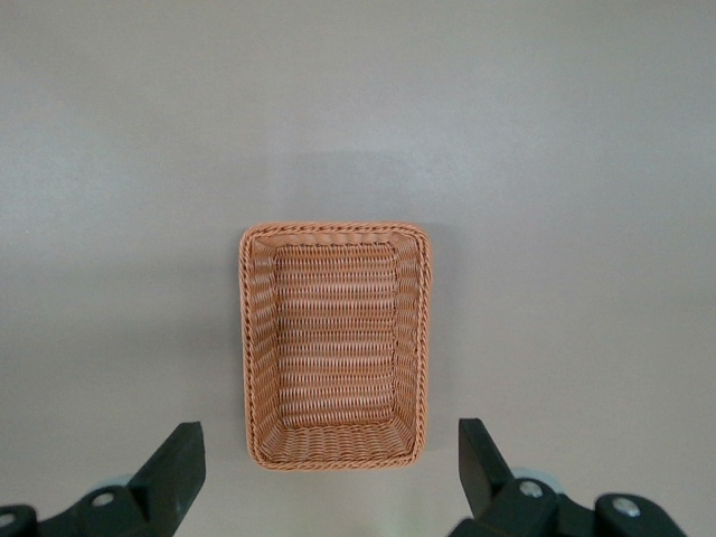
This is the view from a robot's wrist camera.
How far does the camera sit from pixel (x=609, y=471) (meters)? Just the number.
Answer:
0.669
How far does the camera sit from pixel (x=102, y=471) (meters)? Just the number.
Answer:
0.637
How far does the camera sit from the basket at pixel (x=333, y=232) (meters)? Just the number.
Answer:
0.545
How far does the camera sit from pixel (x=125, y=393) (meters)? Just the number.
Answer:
0.622
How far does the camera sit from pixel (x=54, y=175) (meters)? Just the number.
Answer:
0.576
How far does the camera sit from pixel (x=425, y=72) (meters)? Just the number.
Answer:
0.571
